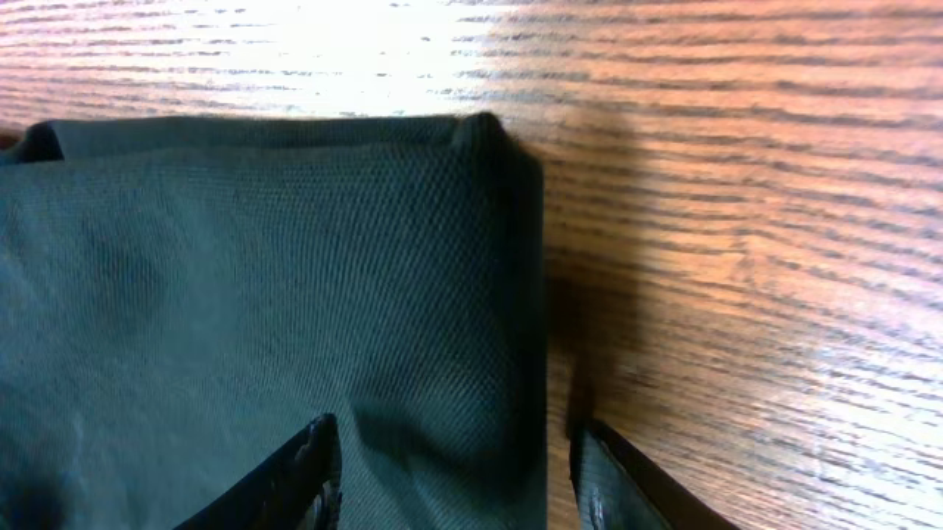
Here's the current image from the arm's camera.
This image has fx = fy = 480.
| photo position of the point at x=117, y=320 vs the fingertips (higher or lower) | Higher |
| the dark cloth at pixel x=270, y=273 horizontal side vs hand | Left |
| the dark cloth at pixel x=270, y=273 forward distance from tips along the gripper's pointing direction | 0.8 inches |
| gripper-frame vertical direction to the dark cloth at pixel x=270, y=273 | Up |
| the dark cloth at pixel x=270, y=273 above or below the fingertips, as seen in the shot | Above |
